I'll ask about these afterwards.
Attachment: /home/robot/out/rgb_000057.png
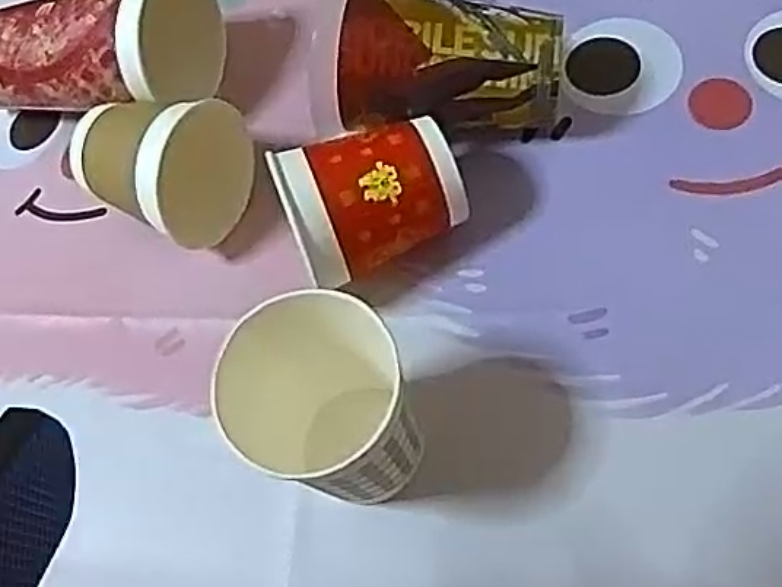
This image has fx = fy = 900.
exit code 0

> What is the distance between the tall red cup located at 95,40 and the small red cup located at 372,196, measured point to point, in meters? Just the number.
0.207
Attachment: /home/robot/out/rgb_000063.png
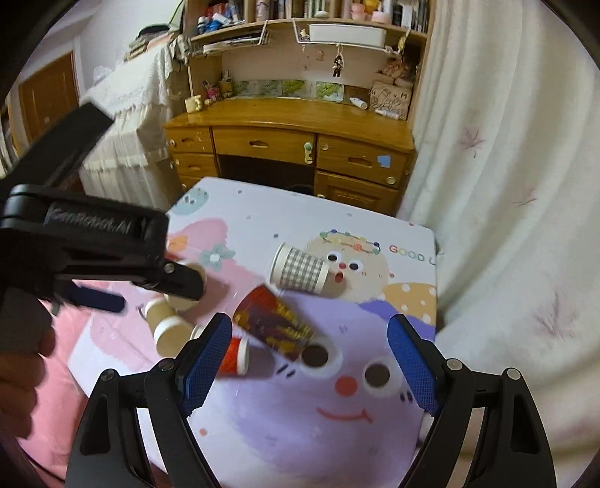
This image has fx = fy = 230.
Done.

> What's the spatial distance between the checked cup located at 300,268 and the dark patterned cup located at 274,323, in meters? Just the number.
0.128
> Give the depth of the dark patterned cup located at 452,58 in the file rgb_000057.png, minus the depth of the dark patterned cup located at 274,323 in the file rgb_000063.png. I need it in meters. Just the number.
0.126
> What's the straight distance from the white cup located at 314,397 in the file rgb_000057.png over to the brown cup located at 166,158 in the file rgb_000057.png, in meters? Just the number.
0.158
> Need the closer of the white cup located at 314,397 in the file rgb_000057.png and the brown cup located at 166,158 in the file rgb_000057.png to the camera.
white cup
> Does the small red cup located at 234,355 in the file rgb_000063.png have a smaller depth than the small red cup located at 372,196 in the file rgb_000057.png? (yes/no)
yes
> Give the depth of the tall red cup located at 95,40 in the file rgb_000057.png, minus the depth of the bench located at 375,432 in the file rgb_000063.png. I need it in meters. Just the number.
0.225
